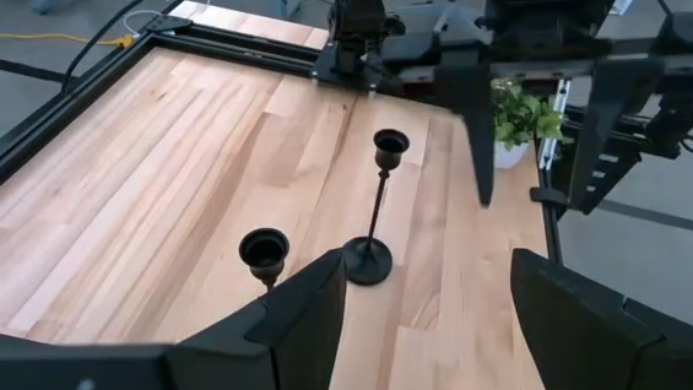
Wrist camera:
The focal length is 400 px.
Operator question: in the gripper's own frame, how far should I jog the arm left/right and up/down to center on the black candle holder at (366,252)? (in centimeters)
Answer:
left: 4.9 centimeters / down: 17.6 centimeters
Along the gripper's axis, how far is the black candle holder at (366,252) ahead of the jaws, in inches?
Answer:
14.0 inches
